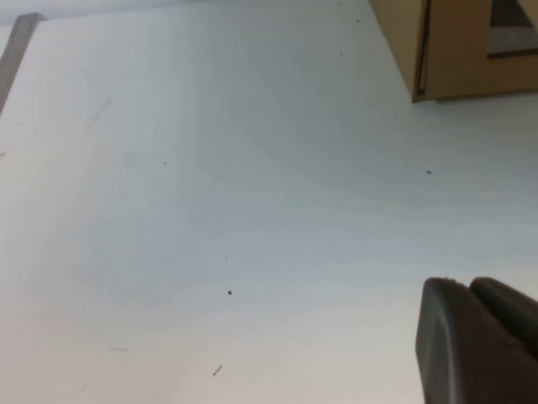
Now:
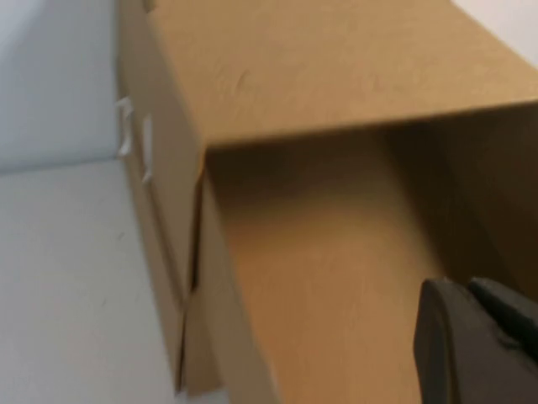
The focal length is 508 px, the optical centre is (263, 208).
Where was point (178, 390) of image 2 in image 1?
[415, 100]
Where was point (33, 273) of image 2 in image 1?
[275, 39]
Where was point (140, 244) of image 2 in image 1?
[377, 23]
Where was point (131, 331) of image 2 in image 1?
[367, 71]
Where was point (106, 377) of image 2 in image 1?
[340, 96]
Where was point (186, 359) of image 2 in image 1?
[435, 21]
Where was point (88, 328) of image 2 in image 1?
[324, 68]
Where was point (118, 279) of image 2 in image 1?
[354, 42]
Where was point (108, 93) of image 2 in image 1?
out of view
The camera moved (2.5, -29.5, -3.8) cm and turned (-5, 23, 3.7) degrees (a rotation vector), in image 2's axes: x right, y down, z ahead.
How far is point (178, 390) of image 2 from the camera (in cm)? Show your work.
Same point in image 1: (415, 100)
Lens distortion: small
With the camera's turn undone = (415, 100) rotated by (5, -23, -3.7) degrees = (199, 54)
Shift in y = 54 - 390 = -336 px
Pixels from centre = 54 - 208 = -154 px
Depth = (focal length * move down - pixels from centre * move ahead) / shift = (508 * (-29.5) - (-154) * (-3.8)) / (-336) = (-14986 - 585.2) / (-336) = -15571.2 / (-336) = 46.3 cm
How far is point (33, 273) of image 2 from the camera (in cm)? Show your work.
Same point in image 1: (275, 39)
Lens distortion: small
With the camera's turn undone = (275, 39) rotated by (5, -23, -3.7) degrees = (43, -22)
Shift in y = -22 - 273 = -295 px
Pixels from centre = -22 - 208 = -230 px
Depth = (focal length * move down - pixels from centre * move ahead) / shift = (508 * (-29.5) - (-230) * (-3.8)) / (-295) = (-14986 - 874) / (-295) = -15860 / (-295) = 53.8 cm
